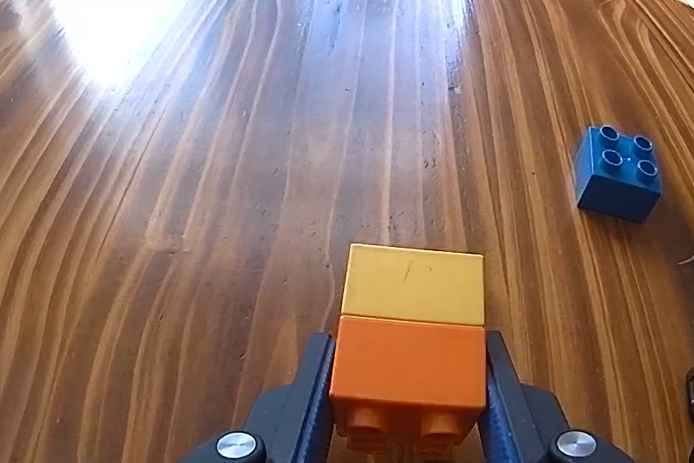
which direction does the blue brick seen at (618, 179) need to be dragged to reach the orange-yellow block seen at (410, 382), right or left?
left
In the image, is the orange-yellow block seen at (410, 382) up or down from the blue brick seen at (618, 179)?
down
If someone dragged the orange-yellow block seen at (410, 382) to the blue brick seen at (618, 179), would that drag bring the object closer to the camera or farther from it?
farther
